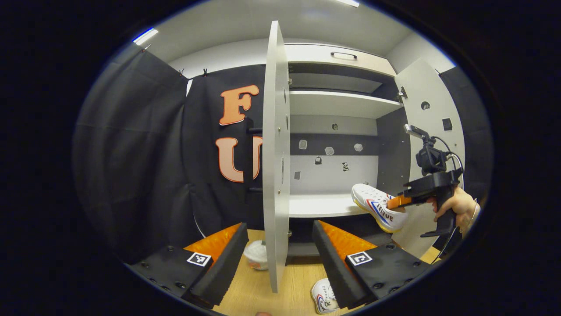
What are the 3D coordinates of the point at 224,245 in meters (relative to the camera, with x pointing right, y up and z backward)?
(-0.050, -0.087, -0.097)

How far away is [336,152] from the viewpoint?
688 millimetres

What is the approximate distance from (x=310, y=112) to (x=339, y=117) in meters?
0.171

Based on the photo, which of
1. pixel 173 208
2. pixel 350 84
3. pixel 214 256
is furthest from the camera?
pixel 173 208

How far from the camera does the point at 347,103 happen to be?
1.657 feet

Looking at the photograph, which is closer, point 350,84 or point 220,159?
point 350,84

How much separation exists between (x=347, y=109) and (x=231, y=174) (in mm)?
792

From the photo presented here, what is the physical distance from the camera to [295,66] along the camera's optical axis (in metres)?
0.476

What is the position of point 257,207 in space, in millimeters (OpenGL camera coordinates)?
(-153, -354, -850)

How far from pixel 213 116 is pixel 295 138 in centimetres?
61.3

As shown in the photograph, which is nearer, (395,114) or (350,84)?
(395,114)

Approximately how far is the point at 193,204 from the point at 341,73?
1309mm

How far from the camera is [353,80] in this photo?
0.541 meters

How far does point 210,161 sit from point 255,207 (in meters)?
0.465

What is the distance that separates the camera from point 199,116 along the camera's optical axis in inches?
34.46

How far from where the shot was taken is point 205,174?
2.900ft

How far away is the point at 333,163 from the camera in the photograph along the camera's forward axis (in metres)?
0.693

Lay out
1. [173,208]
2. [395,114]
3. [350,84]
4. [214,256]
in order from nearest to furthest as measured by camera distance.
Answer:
1. [214,256]
2. [395,114]
3. [350,84]
4. [173,208]

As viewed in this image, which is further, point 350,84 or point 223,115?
point 223,115

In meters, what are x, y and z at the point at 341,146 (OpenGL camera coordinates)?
(0.319, 0.079, -0.683)

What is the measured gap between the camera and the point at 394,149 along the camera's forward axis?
503 millimetres

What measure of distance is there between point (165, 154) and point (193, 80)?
77.3cm

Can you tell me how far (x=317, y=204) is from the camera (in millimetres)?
512
